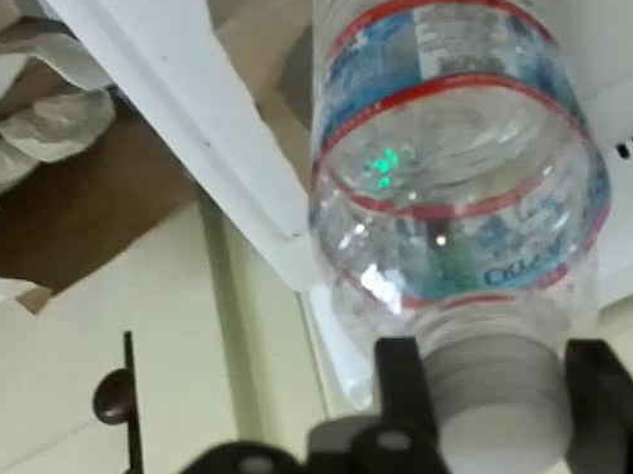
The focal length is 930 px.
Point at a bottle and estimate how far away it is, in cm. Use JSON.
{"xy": [461, 196], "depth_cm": 18.3}
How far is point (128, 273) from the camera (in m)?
0.857
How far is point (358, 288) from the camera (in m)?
0.192
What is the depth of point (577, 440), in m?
0.159
